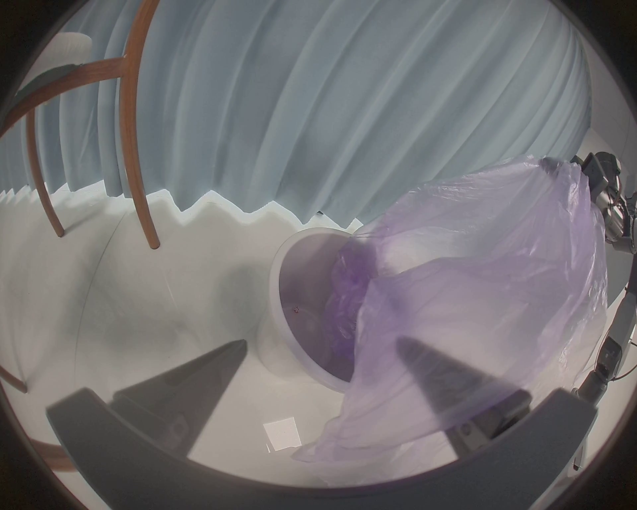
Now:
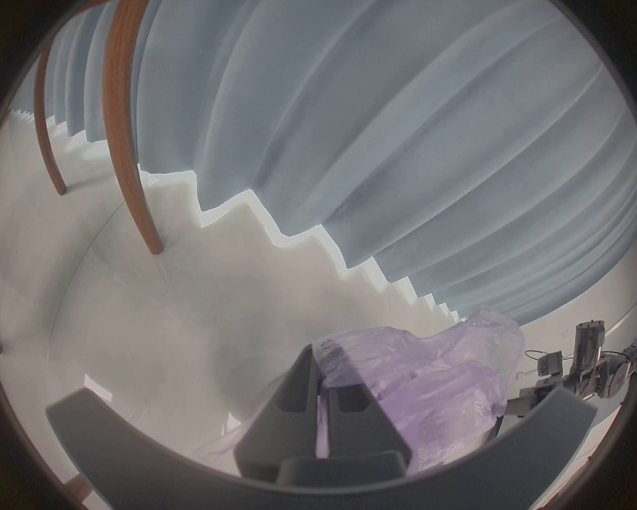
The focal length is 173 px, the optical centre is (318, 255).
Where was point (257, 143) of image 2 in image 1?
[208, 152]
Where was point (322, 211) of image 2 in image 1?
[268, 187]
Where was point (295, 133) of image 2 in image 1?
[231, 137]
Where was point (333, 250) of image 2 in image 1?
[289, 217]
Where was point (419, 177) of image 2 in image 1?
[322, 137]
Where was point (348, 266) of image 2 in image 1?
[303, 223]
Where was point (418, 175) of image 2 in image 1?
[321, 136]
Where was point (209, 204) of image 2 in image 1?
[185, 205]
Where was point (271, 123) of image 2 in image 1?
[213, 136]
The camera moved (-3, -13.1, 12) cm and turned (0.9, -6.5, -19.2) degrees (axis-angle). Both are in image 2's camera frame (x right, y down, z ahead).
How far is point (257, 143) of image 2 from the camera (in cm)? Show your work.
In image 1: (208, 152)
Lens distortion: too large to triangulate
Depth by eye ~ 27.4 cm
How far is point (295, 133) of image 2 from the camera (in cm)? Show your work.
In image 1: (231, 137)
Lens distortion: too large to triangulate
Depth by eye ~ 26.7 cm
